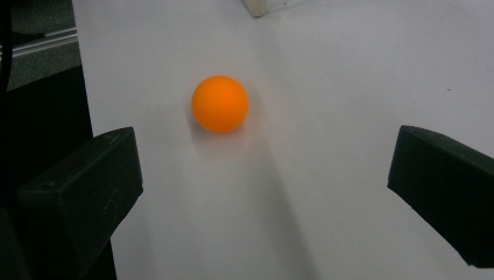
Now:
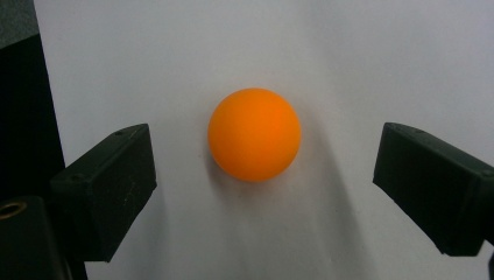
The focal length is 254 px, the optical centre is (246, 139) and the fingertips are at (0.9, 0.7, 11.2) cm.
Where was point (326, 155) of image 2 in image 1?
[268, 120]
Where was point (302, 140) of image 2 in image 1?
[249, 107]
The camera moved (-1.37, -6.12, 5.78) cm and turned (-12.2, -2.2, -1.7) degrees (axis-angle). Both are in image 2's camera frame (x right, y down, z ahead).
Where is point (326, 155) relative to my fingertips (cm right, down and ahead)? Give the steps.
Match in image 1: (268, 120)
Lens distortion: small
Without the rotation = (268, 120) rotated by (12.2, 2.2, 1.7) degrees = (280, 65)
Shift in y = 65 - 155 = -90 px
Pixels from centre = 65 - 139 = -74 px
Depth = (focal length * move down - pixels from centre * move ahead) / shift = (254 * (-6.12) - (-74) * 5.78) / (-90) = (-1554.48 - (-427.72)) / (-90) = -1126.76 / (-90) = 12.5 cm
Right of the camera = (x - centre x) * depth / focal length = (326 - 246) * 12.5 / 254 = 3.9 cm
Down from the camera = (y - centre y) * depth / focal length = (155 - 139) * 12.5 / 254 = 0.8 cm
From the fingertips = (right, down, depth) - fingertips = (3.9, 0.8, 12.5) - (0.9, 0.7, 11.2) = (3.0, 0.1, 1.3) cm
If I closed now, would that point be between the fingertips? maybe
